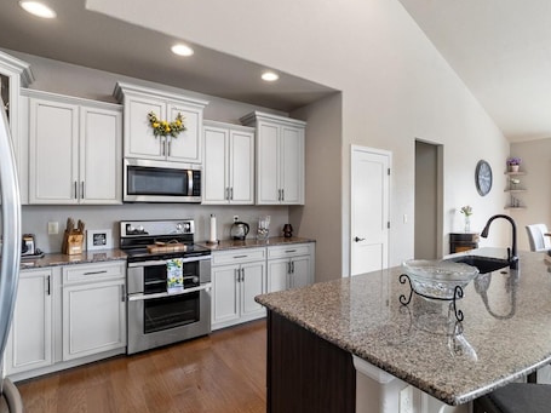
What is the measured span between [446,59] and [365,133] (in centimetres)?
239

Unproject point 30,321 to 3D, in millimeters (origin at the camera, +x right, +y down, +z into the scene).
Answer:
(-1765, 840, 2428)

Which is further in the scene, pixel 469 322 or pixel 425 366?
pixel 469 322

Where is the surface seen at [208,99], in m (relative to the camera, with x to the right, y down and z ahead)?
(-0.78, -1.28, 3.88)

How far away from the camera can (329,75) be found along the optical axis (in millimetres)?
3458

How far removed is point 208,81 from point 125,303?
233 centimetres

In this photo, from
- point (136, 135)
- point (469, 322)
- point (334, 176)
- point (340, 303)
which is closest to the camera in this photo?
point (469, 322)

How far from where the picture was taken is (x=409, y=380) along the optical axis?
2.42ft

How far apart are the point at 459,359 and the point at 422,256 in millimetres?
5047

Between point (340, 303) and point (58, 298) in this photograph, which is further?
point (58, 298)

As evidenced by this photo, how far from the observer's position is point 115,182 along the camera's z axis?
9.89 ft

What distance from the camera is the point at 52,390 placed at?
2.36 metres

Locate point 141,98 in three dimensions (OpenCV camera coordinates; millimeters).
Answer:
(-1223, -993, 3024)

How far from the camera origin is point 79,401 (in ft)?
7.26

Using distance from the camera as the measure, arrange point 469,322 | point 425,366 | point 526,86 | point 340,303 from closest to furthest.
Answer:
point 425,366 → point 469,322 → point 340,303 → point 526,86

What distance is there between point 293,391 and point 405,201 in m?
3.67

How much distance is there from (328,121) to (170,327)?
280 cm

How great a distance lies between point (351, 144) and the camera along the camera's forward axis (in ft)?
12.0

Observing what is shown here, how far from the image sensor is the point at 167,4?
2509 millimetres

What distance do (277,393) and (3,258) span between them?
3.83 ft

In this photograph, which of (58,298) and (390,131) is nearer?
(58,298)

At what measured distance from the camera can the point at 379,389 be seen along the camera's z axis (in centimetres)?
92

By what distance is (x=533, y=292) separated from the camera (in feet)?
4.55
